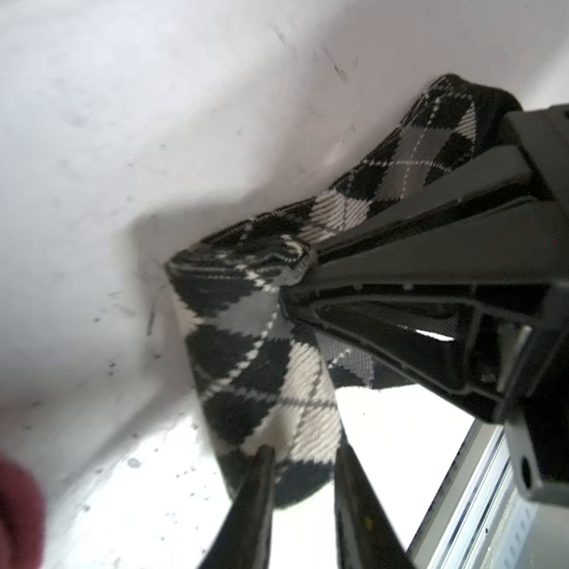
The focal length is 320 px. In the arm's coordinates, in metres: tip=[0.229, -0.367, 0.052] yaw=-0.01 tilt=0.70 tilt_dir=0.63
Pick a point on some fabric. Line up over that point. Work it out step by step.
Fabric: pixel (269, 370)
Where the gripper would land: (287, 450)
Gap right in the picture: about -0.003 m
Gap up in the picture: about 0.024 m
Picture right, in the arm's axes = (cos(yaw), sin(yaw)) = (cos(-0.01), sin(-0.01)) = (1.000, -0.010)
Picture up, in the arm's axes = (-sin(yaw), cos(yaw)) = (0.010, 1.000)
Move = gap right * picture right + gap up * picture up = -0.003 * (1.000, -0.010) + 0.024 * (0.010, 1.000) = (-0.003, 0.024) m
Target = tip + move = (0.229, -0.367) + (-0.003, 0.024) = (0.226, -0.343) m
Length of the move = sqrt((-0.003)^2 + 0.024^2) = 0.024 m
Already lined up (within 0.02 m)? 0.024 >= 0.02, so no
